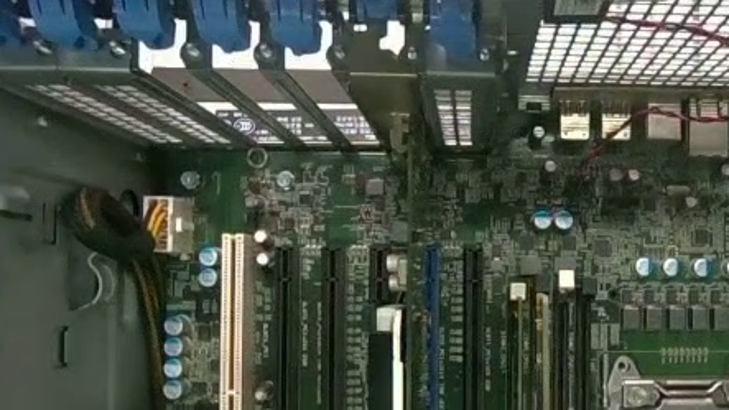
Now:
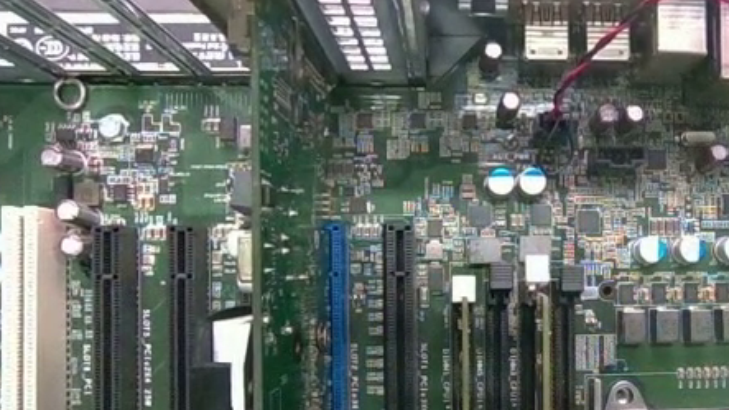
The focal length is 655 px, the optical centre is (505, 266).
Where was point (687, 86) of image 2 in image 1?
[671, 154]
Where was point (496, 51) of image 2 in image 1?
[540, 132]
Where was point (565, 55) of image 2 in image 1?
[587, 136]
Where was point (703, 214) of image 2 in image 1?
[681, 243]
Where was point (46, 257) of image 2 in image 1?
[247, 266]
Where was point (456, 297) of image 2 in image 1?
[513, 296]
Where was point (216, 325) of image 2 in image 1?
[378, 311]
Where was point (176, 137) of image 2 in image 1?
[325, 186]
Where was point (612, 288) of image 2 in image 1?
[617, 293]
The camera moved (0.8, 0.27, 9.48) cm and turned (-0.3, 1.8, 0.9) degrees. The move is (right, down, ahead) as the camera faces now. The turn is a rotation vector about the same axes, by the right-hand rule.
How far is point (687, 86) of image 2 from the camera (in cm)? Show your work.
In image 1: (671, 154)
Lens distortion: small
With the camera's turn undone = (671, 154) rotated by (0.3, -1.8, -0.9) degrees = (648, 149)
Disparity in y = 149 - 86 = 63 px
Pixels from centre = 149 - 266 = -117 px
Depth = (focal length * move down - pixels from centre * move ahead) / disparity = (655 * 0.27 - (-117) * 9.48) / 63 = (176.85 - (-1109.16)) / 63 = 1286.01 / 63 = 20.4 cm
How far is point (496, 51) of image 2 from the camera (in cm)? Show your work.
In image 1: (540, 132)
Lens distortion: small
With the camera's turn undone = (540, 132) rotated by (0.3, -1.8, -0.9) degrees = (517, 128)
Disparity in y = 128 - 51 = 77 px
Pixels from centre = 128 - 266 = -138 px
Depth = (focal length * move down - pixels from centre * move ahead) / disparity = (655 * 0.27 - (-138) * 9.48) / 77 = (176.85 - (-1308.24)) / 77 = 1485.09 / 77 = 19.3 cm
